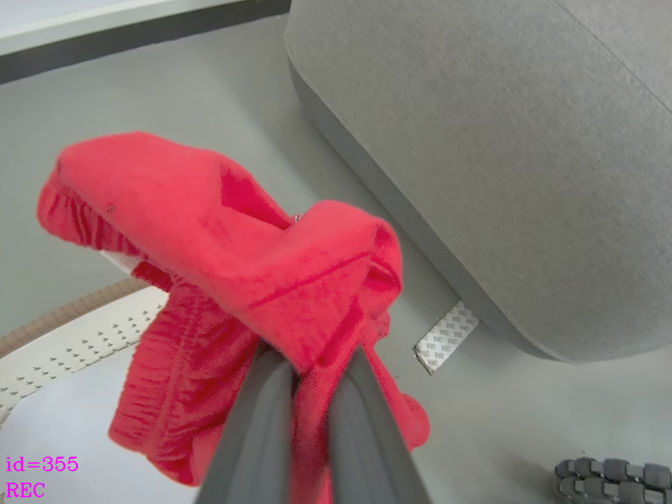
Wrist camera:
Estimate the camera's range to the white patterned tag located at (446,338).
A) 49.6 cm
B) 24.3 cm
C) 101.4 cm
A) 49.6 cm
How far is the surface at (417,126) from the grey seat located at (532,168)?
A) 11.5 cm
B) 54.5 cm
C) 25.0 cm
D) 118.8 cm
A) 11.5 cm
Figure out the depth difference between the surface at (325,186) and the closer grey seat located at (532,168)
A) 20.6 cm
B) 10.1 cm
A) 20.6 cm
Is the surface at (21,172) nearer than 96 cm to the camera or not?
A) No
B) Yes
B) Yes
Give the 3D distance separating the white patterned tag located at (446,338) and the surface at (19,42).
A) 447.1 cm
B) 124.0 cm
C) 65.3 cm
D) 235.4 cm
C) 65.3 cm
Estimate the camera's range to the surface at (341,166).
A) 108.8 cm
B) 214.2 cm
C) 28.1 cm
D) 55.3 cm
D) 55.3 cm
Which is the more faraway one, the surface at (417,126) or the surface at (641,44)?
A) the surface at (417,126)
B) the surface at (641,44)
A) the surface at (417,126)
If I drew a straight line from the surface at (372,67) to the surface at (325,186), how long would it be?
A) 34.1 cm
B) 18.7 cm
B) 18.7 cm
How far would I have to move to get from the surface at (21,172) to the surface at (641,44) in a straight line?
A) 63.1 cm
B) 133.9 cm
A) 63.1 cm
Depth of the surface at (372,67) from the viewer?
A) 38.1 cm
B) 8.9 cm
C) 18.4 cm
A) 38.1 cm
